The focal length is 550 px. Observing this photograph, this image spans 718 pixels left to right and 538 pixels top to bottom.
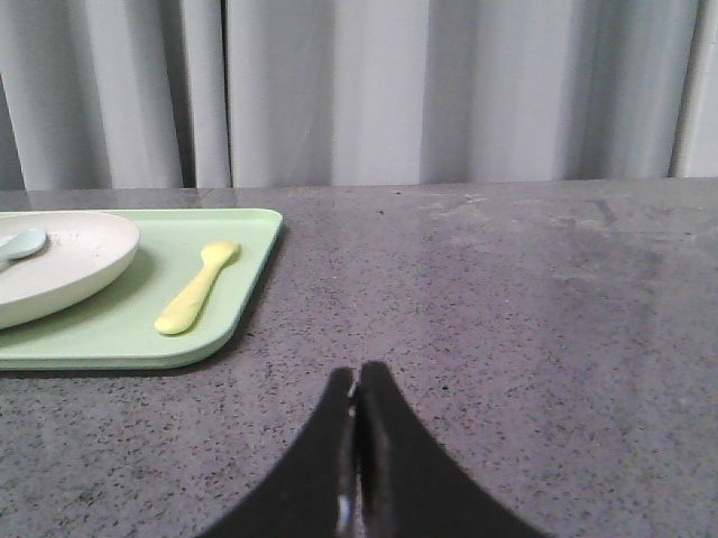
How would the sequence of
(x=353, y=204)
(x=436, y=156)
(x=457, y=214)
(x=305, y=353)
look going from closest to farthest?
(x=305, y=353) < (x=457, y=214) < (x=353, y=204) < (x=436, y=156)

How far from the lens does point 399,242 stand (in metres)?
0.483

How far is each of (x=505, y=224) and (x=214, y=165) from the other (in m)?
0.356

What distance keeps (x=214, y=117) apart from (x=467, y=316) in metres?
0.426

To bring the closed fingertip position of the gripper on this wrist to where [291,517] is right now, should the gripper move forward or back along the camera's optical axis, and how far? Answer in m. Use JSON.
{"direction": "back", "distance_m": 0.052}

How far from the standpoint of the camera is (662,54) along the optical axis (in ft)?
1.974

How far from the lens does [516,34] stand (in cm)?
60.0

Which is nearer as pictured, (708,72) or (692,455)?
(692,455)

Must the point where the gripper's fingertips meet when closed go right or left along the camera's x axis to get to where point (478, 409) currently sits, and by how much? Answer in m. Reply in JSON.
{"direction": "right", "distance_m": 0.056}

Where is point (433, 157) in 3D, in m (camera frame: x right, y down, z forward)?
(0.093, -0.118, 0.661)

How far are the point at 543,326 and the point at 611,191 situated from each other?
1.116ft

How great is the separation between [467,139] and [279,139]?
0.732ft

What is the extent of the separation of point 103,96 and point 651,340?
2.014 ft

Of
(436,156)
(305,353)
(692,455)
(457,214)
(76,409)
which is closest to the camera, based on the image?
(692,455)

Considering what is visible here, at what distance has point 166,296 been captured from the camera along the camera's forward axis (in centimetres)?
39.1

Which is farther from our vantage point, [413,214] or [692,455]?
[413,214]

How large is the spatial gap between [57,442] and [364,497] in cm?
21.5

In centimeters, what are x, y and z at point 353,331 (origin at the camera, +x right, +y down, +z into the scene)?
(-0.1, 4.7, 34.2)

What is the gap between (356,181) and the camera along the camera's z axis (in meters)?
0.679

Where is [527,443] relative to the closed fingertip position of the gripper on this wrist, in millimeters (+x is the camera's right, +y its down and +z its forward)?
(73, 51, 129)

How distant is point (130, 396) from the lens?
287mm

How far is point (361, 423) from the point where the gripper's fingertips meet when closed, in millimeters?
28

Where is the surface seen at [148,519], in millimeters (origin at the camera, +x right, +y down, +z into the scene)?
(-79, 101, 214)

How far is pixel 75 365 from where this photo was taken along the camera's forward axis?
29.9cm

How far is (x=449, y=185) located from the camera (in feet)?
2.165

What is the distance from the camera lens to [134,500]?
222mm

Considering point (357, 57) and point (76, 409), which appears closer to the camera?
point (76, 409)
